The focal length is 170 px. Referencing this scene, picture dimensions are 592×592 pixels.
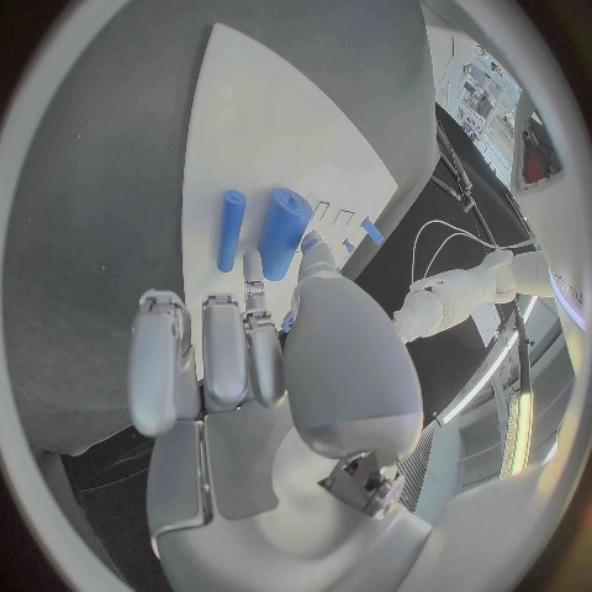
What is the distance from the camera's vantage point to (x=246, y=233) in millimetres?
129

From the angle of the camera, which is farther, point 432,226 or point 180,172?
point 432,226

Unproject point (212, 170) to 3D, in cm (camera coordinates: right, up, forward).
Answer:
(-4.2, 5.5, 7.6)

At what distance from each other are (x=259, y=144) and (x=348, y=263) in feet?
1.35

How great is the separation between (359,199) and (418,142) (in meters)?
0.18

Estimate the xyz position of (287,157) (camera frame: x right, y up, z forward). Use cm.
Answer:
(-0.1, 7.6, 10.1)

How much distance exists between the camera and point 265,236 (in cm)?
12.6

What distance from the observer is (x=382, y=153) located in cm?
16.6

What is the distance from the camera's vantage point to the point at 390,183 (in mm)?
246

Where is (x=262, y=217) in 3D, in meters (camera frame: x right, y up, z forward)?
(-0.022, 0.050, 0.128)

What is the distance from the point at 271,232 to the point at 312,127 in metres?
0.07

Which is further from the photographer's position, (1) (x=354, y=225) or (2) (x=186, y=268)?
(1) (x=354, y=225)

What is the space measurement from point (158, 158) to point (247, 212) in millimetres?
67

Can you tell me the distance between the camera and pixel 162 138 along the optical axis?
5.1cm

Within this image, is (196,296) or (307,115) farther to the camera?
(196,296)

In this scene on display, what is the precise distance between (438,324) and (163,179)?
47.9 cm

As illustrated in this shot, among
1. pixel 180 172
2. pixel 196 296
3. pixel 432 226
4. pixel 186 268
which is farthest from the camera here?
pixel 432 226

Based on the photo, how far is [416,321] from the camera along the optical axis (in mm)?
315

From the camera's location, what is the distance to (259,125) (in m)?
0.07

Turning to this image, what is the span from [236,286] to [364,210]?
0.731 ft

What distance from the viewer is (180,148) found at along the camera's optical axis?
2.38 inches

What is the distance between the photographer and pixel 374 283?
0.78 metres

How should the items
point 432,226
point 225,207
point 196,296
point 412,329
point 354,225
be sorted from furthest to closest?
point 432,226 → point 412,329 → point 354,225 → point 196,296 → point 225,207
